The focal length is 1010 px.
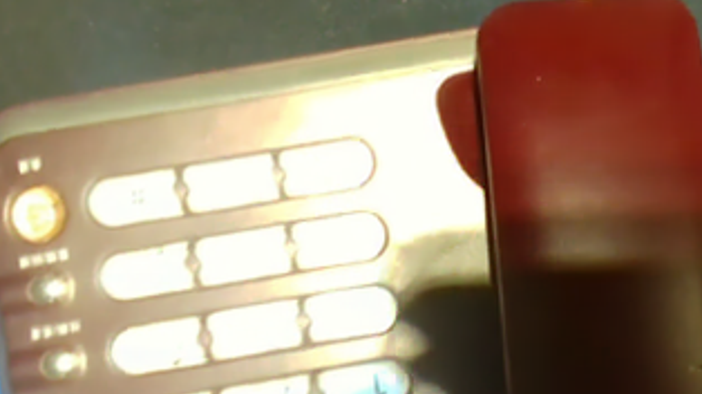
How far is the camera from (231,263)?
250 millimetres

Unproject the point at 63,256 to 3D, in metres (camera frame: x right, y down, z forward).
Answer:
(-0.069, 0.015, 0.254)

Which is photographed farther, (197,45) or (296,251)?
(197,45)

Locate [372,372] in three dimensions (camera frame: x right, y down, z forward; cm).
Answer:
(0.5, 4.3, 24.5)

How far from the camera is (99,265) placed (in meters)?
0.253

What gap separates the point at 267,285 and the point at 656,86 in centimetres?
10.5

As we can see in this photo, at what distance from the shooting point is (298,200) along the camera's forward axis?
250mm

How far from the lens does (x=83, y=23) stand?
0.280 meters

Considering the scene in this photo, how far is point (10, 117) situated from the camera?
260mm

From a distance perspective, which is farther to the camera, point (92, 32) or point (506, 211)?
point (92, 32)

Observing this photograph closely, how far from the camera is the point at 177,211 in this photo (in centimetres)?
25.2

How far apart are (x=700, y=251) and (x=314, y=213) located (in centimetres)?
9.7

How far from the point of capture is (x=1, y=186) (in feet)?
0.844

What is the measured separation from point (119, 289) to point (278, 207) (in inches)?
1.69

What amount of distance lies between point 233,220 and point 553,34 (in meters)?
0.092

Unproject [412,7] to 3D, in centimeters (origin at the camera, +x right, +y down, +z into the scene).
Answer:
(1.7, -5.1, 27.3)

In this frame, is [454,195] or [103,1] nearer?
[454,195]

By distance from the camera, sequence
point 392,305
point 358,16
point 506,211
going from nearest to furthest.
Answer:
point 506,211
point 392,305
point 358,16

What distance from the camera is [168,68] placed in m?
0.279

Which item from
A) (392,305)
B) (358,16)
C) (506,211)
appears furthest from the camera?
(358,16)

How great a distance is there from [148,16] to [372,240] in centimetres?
8.7

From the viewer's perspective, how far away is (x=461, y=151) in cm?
24.9

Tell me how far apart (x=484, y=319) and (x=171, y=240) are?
7.9cm
